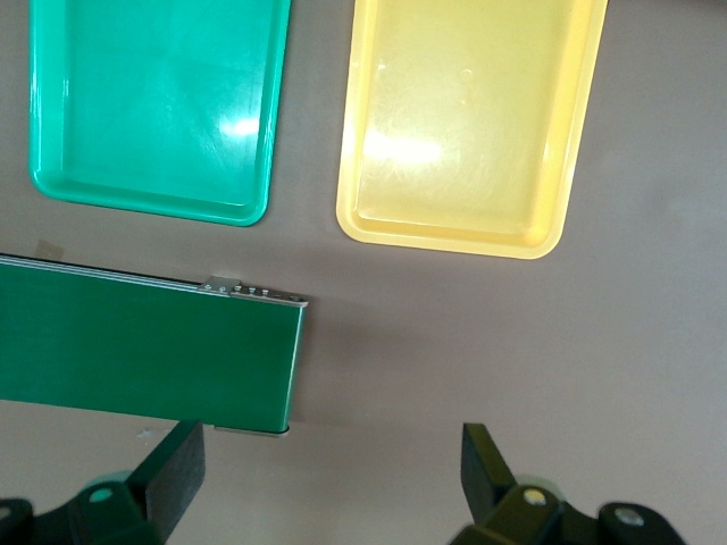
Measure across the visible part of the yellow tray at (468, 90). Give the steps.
True size: about 26.4 cm
Opposite edges: (347, 109), (581, 130)
Size in the image = sqrt((581 - 347)^2 + (130 - 109)^2) = 235 px
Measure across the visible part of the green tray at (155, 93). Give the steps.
True size: about 25.5 cm
Opposite edges: (30, 112), (276, 112)
Size in the image = 276 - 30 = 246 px
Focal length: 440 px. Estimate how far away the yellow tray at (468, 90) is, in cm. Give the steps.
Depth = focal length * true size / size in the image = 440 * 26.4 / 235 = 49.4 cm
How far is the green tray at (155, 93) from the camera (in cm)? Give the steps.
Depth = focal length * true size / size in the image = 440 * 25.5 / 246 = 45.6 cm
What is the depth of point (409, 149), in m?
0.508
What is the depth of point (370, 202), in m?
0.518
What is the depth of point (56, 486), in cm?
56.8
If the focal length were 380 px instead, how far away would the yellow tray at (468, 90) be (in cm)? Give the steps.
Depth = focal length * true size / size in the image = 380 * 26.4 / 235 = 42.7 cm
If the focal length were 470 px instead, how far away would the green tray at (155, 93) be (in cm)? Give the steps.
Depth = focal length * true size / size in the image = 470 * 25.5 / 246 = 48.7 cm
